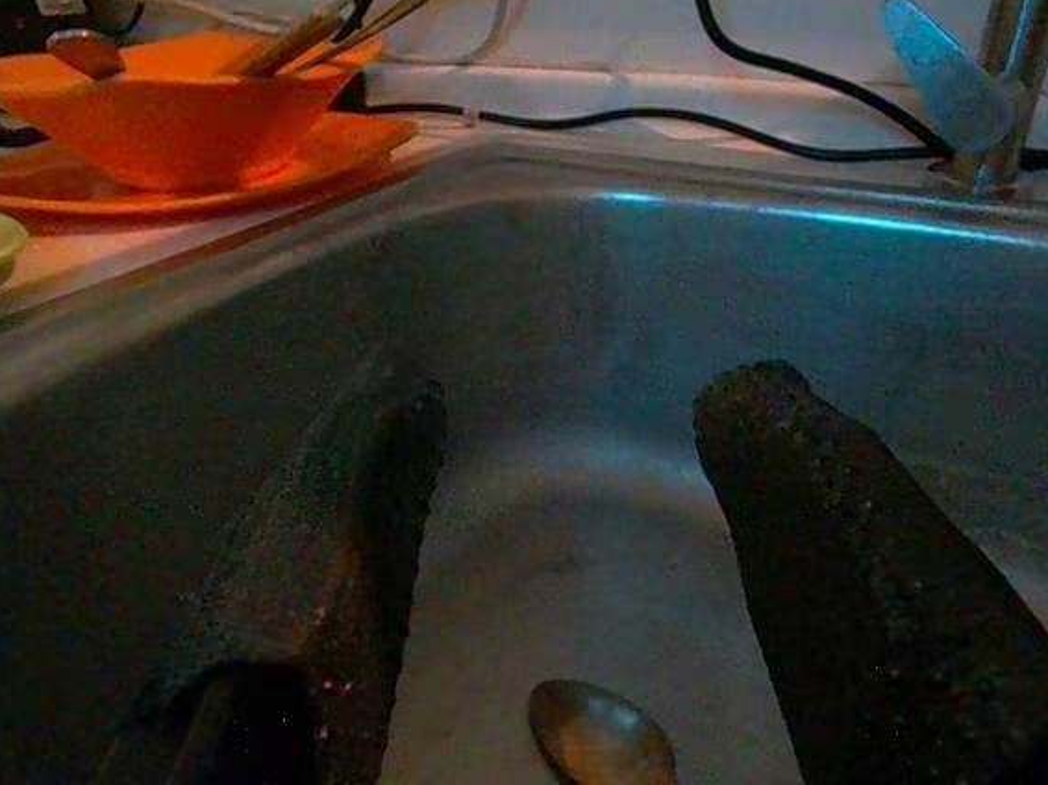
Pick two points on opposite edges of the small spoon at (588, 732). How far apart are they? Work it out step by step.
Actual size ≈ 5.3 cm
Edge pixels: (530, 732), (663, 732)
Size in the image = 663 - 530 = 133 px
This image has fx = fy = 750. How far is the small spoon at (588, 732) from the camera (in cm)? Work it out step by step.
Distance from the camera = focal length × actual size / size in the image = 750 × 5.3 / 133 = 29.9 cm
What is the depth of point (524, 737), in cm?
29.6
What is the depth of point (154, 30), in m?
0.623
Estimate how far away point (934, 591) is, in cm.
6.1
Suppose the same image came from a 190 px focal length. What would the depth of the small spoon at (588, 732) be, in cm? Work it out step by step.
Distance from the camera = focal length × actual size / size in the image = 190 × 5.3 / 133 = 7.6 cm
